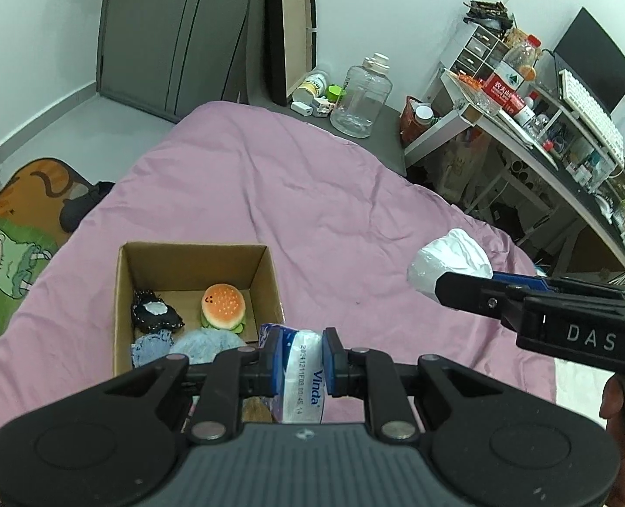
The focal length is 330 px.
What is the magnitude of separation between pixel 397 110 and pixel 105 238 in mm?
1021

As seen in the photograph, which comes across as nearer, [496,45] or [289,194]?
[289,194]

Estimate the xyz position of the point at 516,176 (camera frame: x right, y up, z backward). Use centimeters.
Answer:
(69.1, 26.3, -91.7)

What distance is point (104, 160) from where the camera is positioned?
3.342 ft

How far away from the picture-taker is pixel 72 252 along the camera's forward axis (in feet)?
1.075

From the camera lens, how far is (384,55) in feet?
3.045

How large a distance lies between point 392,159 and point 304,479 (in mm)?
835

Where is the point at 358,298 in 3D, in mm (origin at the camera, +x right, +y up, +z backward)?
(65, -62, -451)

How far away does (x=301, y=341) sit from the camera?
139mm

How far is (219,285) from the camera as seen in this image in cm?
35.2

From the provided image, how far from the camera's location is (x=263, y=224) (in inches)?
18.22

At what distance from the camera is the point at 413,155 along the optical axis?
0.859m

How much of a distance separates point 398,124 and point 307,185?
23.61 inches

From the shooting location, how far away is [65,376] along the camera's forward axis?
24.7 cm

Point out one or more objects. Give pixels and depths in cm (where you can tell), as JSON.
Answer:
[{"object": "cluttered desk", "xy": [569, 151], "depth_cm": 80.7}, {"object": "big clear jug", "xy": [361, 98]}, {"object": "burger plush", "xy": [223, 306], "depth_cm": 33.5}, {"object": "pink bed cover", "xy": [307, 211], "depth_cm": 51.6}, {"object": "open cardboard box", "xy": [126, 290], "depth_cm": 28.3}]

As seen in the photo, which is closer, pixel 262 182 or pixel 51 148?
pixel 262 182

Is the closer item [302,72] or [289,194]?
[289,194]

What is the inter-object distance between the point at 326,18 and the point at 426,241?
0.839 meters
